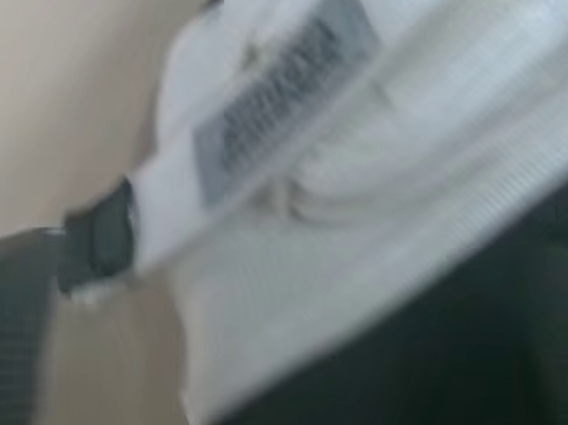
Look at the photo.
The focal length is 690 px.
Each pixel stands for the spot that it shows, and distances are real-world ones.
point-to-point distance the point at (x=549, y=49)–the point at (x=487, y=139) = 1.4 centimeters
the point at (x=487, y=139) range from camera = 9.1 centimeters
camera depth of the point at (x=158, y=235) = 11.2 centimeters
